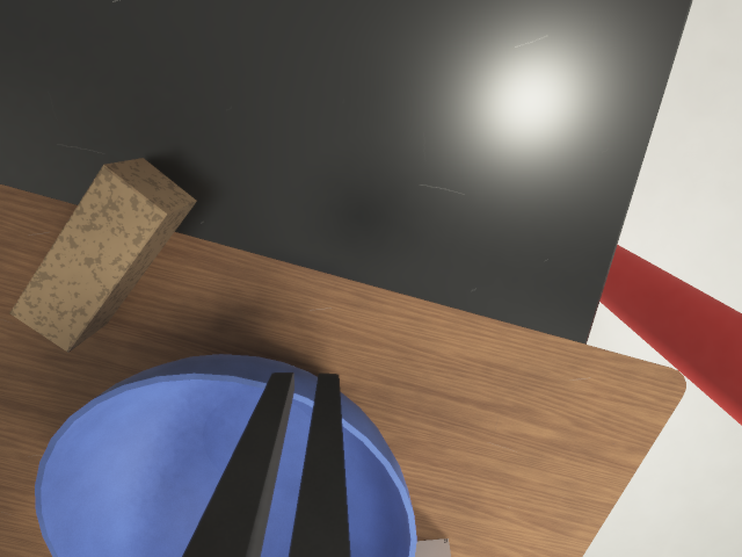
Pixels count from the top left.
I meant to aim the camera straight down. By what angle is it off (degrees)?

20

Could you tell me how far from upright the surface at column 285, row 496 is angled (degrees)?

76

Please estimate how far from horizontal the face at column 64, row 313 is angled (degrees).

0

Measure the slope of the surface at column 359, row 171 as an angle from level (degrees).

0

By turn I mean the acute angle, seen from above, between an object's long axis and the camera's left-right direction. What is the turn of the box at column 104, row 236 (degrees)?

49

